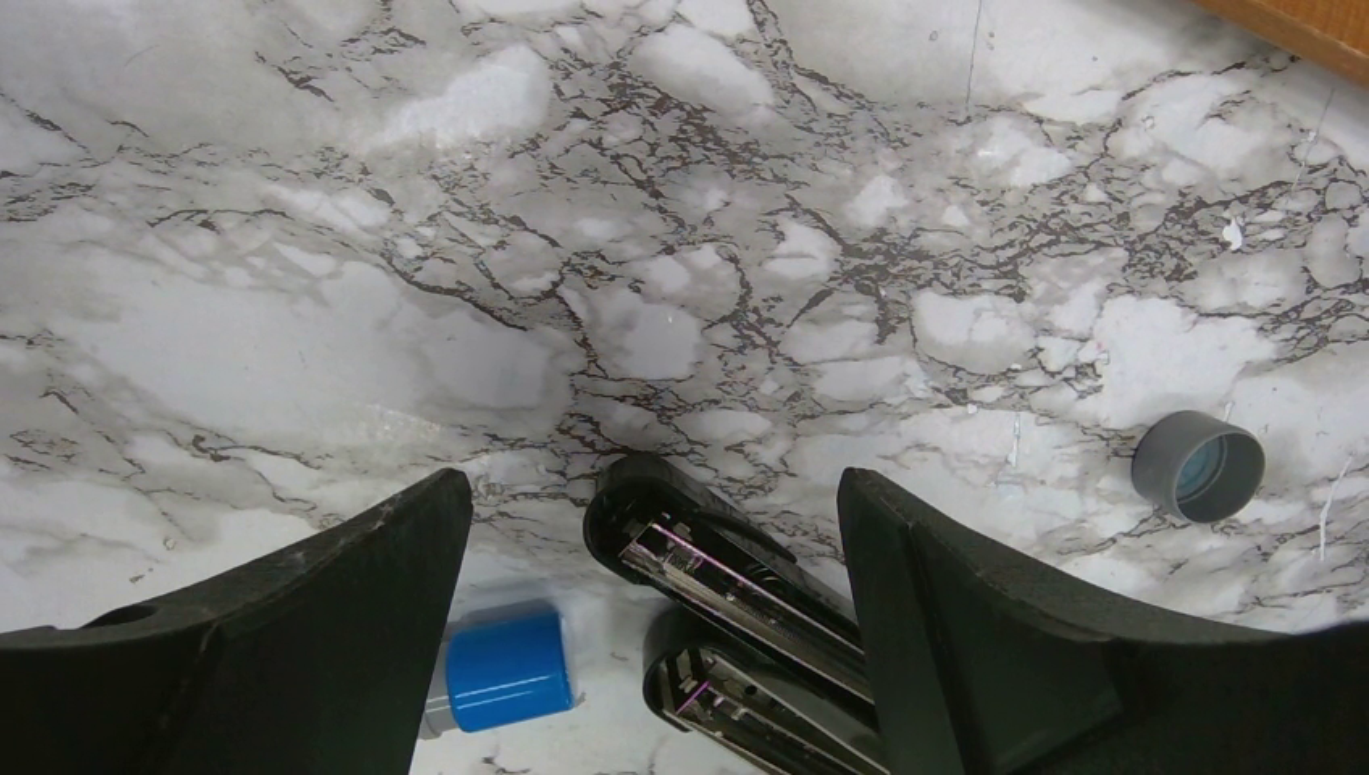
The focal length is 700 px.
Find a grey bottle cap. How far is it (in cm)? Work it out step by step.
Position in the image: (1200, 459)
Edges: (1140, 444), (1255, 491)
Apparent span = √((1255 − 1140)² + (491 − 444)²) = 124 px
Physical span ≈ 3.7 cm
Distance from the camera = focal length × physical span / apparent span = 700 × 3.7 / 124 = 20.9 cm
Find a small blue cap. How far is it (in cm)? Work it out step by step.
Position in the image: (506, 654)
Edges: (448, 684), (565, 659)
Apparent span = √((565 − 448)² + (684 − 659)²) = 120 px
Physical span ≈ 3.1 cm
Distance from the camera = focal length × physical span / apparent span = 700 × 3.1 / 120 = 18.1 cm
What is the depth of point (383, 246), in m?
0.17
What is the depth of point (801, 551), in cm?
21.5
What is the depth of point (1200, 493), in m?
0.22
